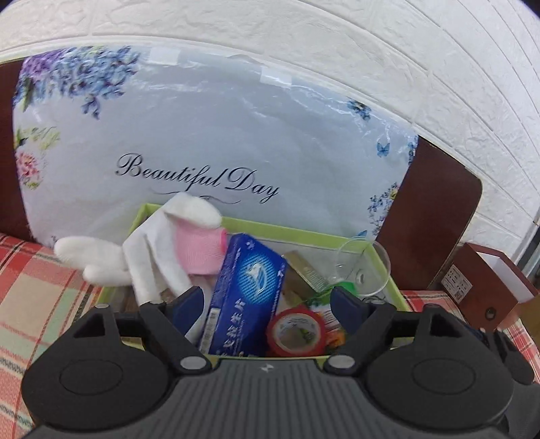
Q1. Check whether the distance from the camera to the point at (56, 235) exceeds 4 inches. Reply YES or NO.
A1. YES.

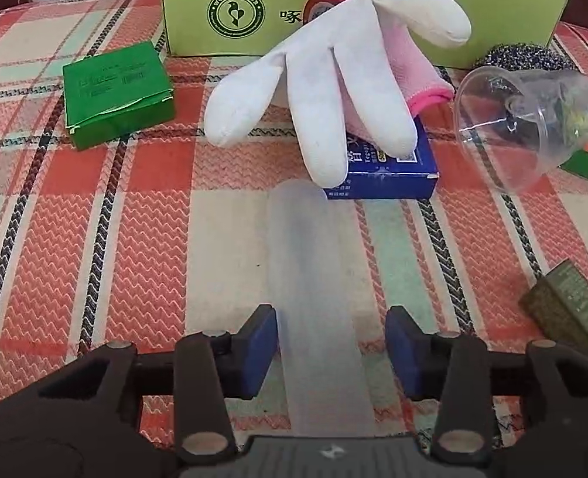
Q2. Check whether the distance from the camera to the point at (410, 275) exceeds 12 inches. Reply YES or NO.
A2. NO.

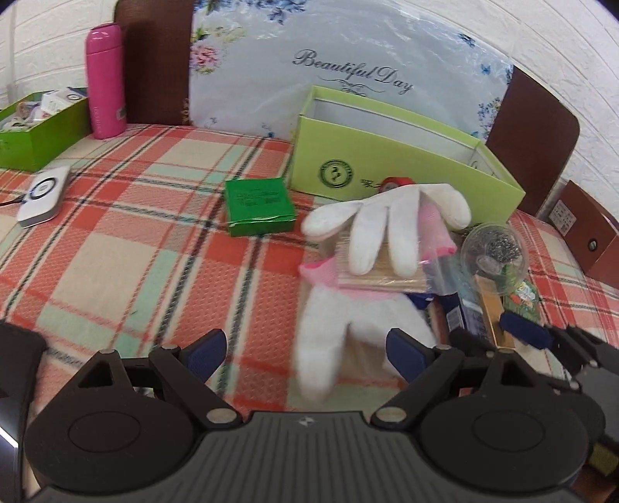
Q3. Check whether the distance from the camera to the point at (418, 247) exceeds 20 inches. Reply YES or NO.
A3. NO.

